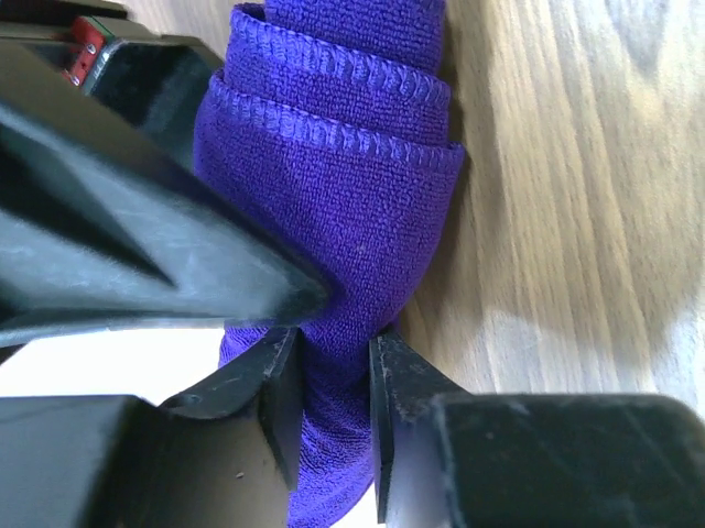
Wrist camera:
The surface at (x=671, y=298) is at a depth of 4.2 in.
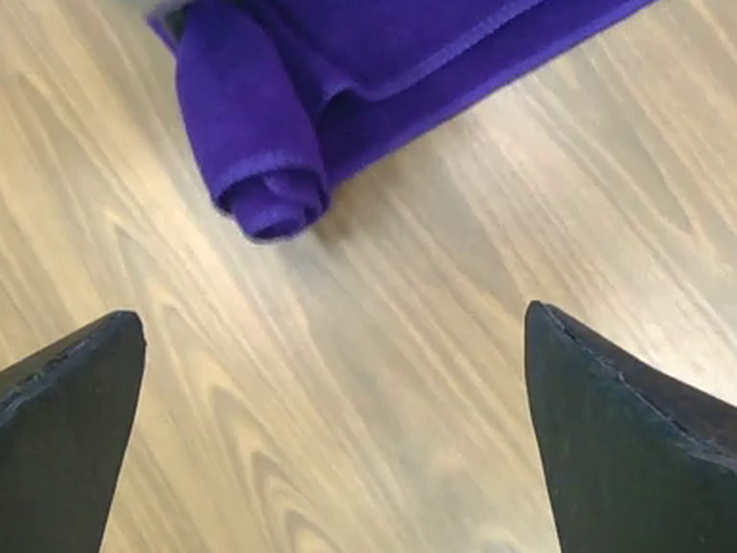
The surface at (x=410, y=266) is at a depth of 12.9 in.
